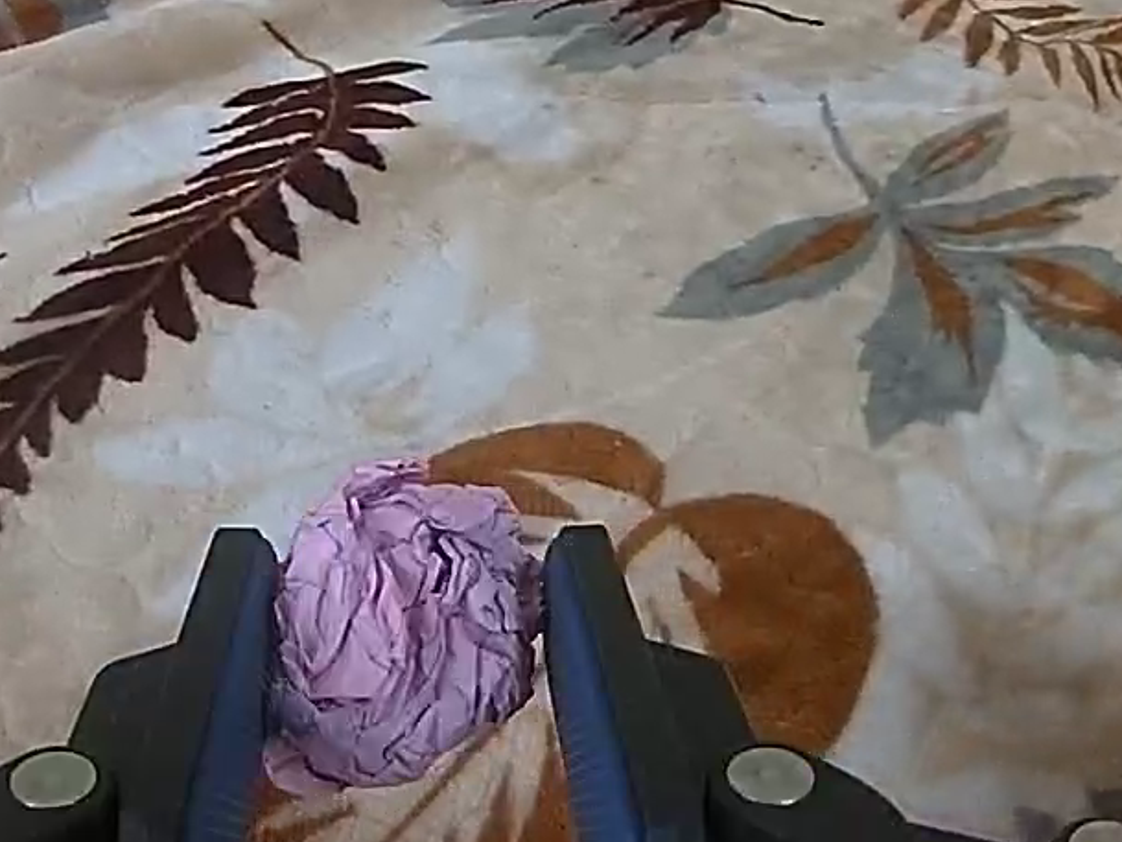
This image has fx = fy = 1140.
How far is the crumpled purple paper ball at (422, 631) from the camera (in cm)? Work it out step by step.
Actual size ≈ 2.6 cm
Edge pixels: (275, 621), (536, 639)
Apparent size = √((536 − 275)² + (639 − 621)²) = 262 px
Depth = focal length × actual size ÷ apparent size = 1140 × 2.6 ÷ 262 = 11.3 cm
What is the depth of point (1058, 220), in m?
0.317
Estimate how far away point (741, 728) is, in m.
0.087
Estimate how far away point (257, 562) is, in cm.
11.3
